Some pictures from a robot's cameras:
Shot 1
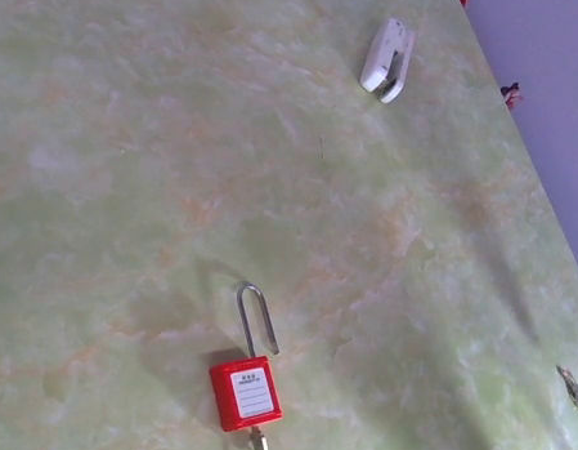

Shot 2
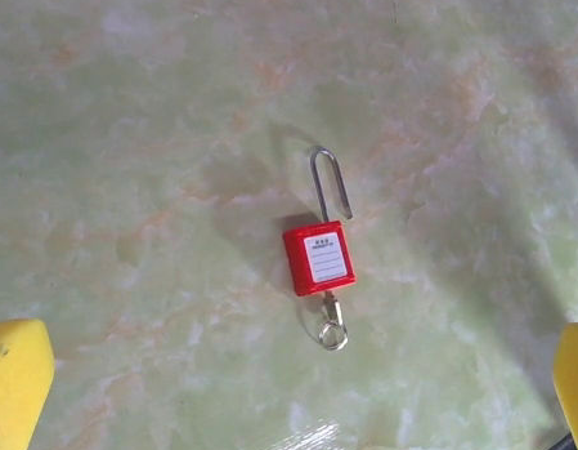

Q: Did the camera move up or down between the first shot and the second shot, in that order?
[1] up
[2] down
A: [2] down
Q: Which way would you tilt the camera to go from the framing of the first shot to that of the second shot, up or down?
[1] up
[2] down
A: [2] down
